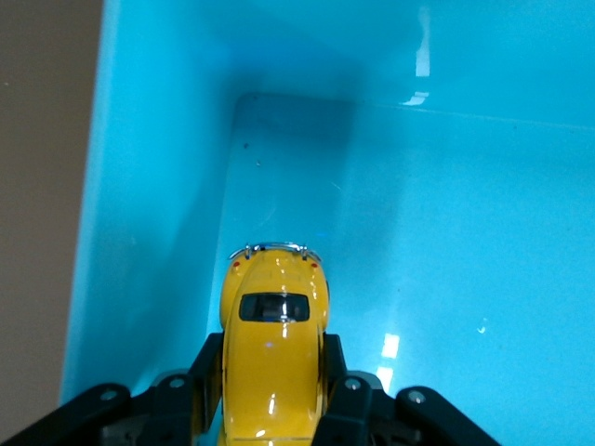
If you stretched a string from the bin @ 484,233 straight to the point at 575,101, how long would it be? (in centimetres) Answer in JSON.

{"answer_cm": 8}

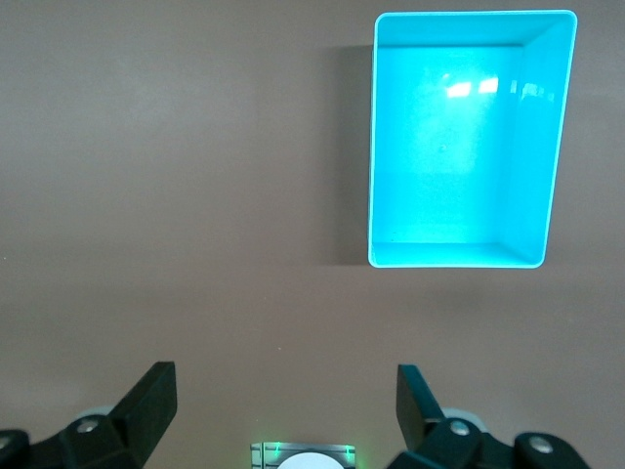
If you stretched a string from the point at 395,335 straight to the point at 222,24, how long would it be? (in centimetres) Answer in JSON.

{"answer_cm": 56}

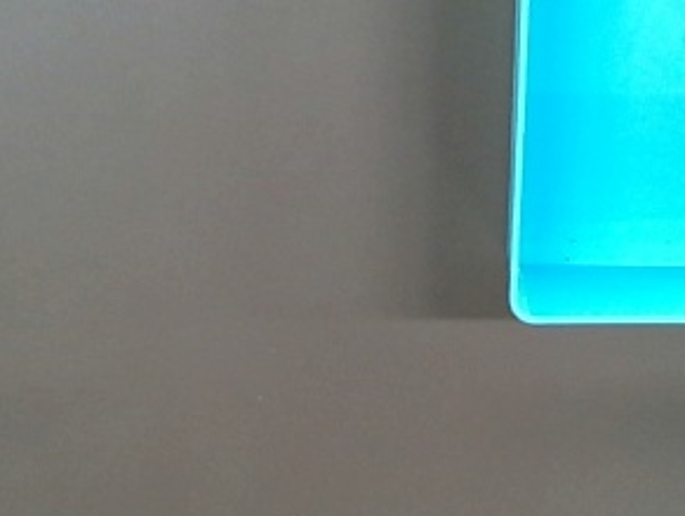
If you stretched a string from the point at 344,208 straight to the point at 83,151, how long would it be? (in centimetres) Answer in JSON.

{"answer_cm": 18}

